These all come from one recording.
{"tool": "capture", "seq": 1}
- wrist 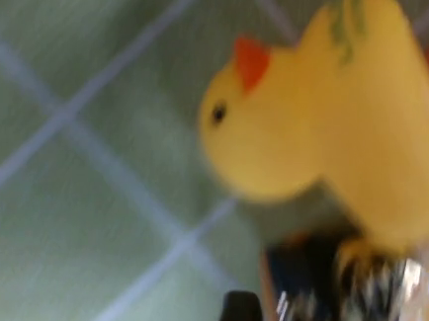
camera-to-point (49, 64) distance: 13 cm
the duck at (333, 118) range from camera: 11 cm
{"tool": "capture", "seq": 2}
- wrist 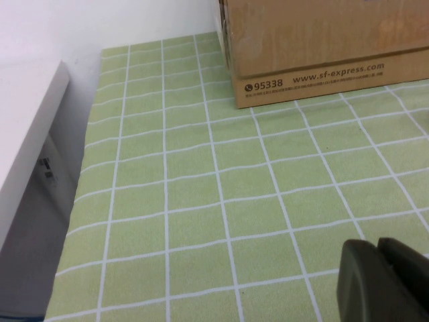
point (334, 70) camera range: 42 cm
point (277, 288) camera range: 28 cm
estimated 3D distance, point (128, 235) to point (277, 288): 13 cm
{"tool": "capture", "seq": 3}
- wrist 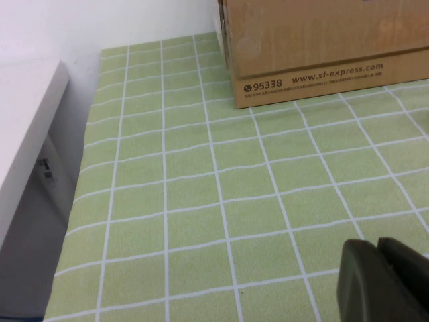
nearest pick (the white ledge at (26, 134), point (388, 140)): Point (388, 140)
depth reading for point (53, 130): 69 cm
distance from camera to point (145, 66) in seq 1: 14 cm
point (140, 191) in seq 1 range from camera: 14 cm
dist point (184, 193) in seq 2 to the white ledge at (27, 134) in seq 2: 23 cm
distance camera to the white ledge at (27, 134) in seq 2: 48 cm
